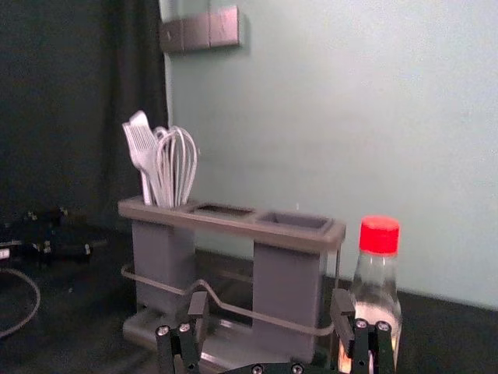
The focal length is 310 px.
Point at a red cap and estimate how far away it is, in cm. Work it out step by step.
Location: (379, 233)
Endpoints: (360, 233), (398, 237)
Apparent size = √((398 − 360)² + (237 − 233)²) = 38 px
True size ≈ 2.8 cm
Depth = focal length × true size ÷ apparent size = 310 × 2.8 ÷ 38 = 22.8 cm
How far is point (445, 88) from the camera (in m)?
0.659
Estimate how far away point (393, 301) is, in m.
0.243
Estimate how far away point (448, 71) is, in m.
0.651
